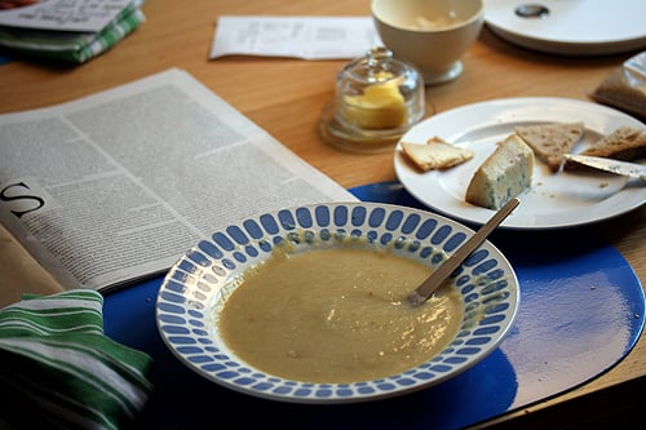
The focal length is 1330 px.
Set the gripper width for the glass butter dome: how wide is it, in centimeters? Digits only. 9.5
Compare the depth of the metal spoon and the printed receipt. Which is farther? printed receipt
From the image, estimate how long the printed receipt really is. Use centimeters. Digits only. 17.0
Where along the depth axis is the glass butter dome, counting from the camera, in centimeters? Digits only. 116.3
